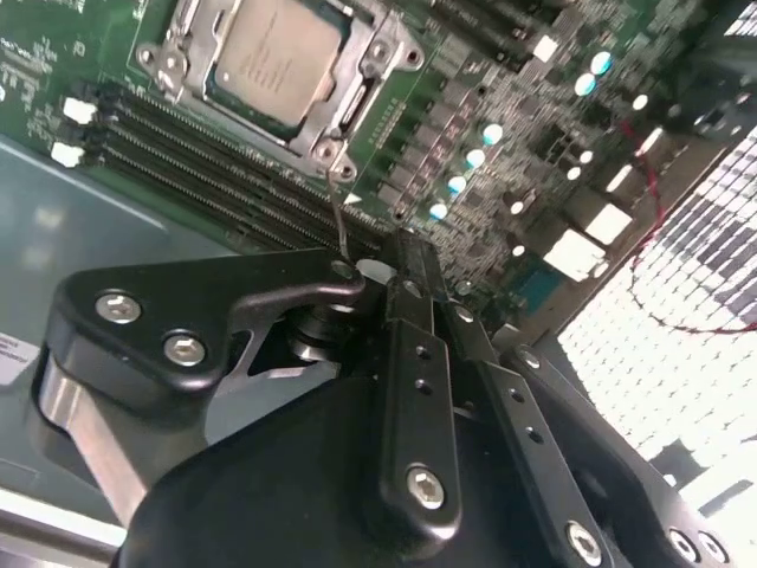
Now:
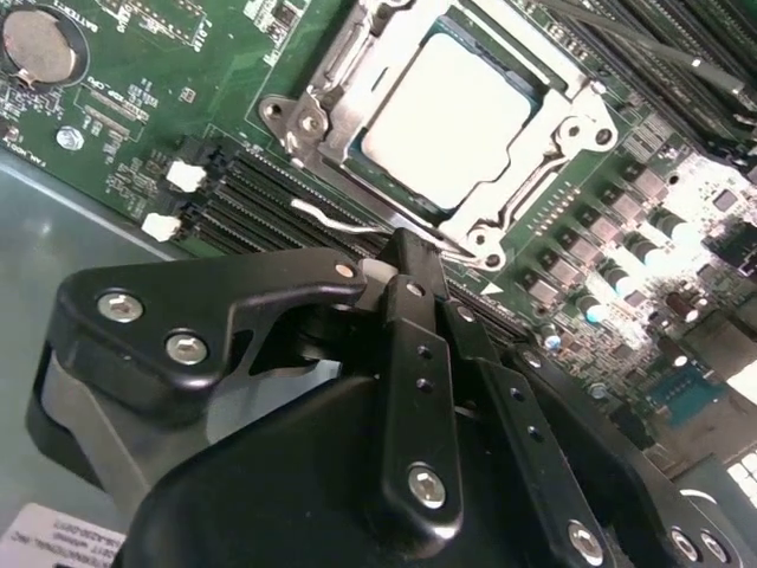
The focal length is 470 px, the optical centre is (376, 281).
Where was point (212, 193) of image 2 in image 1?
[106, 127]
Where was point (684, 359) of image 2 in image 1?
[520, 249]
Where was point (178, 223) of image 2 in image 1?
[81, 152]
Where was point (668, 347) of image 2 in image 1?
[514, 243]
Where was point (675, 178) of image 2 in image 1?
[483, 89]
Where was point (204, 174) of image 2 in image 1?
[95, 109]
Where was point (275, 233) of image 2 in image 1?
[166, 161]
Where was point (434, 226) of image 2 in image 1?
[286, 143]
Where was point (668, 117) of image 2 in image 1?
[462, 37]
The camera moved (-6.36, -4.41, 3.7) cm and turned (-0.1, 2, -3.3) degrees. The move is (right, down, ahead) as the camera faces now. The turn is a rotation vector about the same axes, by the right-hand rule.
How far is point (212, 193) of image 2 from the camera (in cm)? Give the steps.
In image 1: (106, 127)
Lens distortion: small
Corrected for the turn = (106, 127) rotated by (0.1, -2, 3.3) degrees = (93, 107)
Disparity in x = 93 - 212 = -119 px
Pixels from centre = 93 - 376 = -283 px
Depth = (focal length · move right - pixels from centre · move ahead) / disparity = (470 · (-6.36) - (-283) · 3.7) / (-119) = (-2989.2 - (-1047.1)) / (-119) = -1942.1 / (-119) = 16.3 cm
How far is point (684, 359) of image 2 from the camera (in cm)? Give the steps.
In image 1: (520, 249)
Lens distortion: small
Corrected for the turn = (520, 249) rotated by (0.1, -2, 3.3) degrees = (504, 256)
Disparity in x = 504 - 684 = -180 px
Pixels from centre = 504 - 376 = 128 px
Depth = (focal length · move right - pixels from centre · move ahead) / disparity = (470 · (-6.36) - 128 · 3.7) / (-180) = (-2989.2 - 473.6) / (-180) = -3462.8 / (-180) = 19.2 cm
